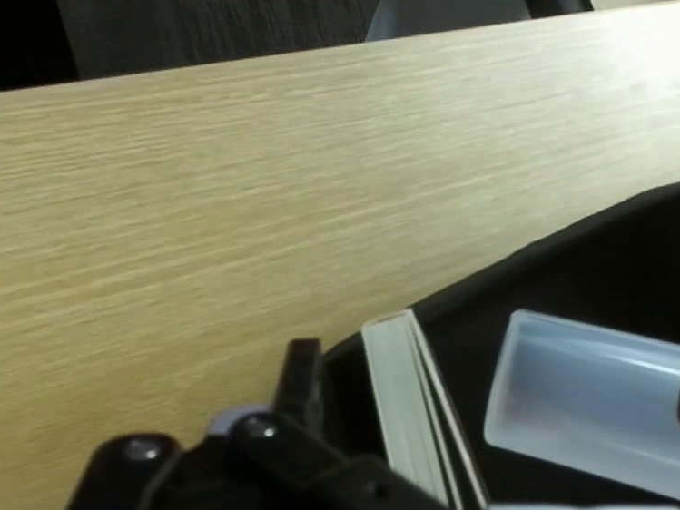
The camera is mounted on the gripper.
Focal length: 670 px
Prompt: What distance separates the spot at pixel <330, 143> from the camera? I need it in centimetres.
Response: 28.5 cm.

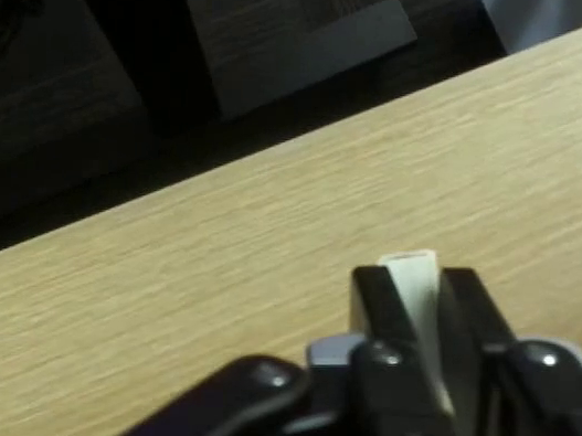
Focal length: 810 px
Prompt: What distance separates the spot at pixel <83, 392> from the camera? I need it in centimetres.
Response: 32.8 cm.

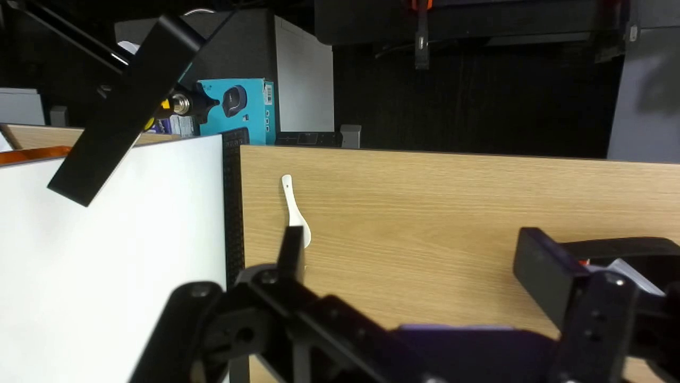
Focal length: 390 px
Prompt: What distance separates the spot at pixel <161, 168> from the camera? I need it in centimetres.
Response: 61.2 cm.

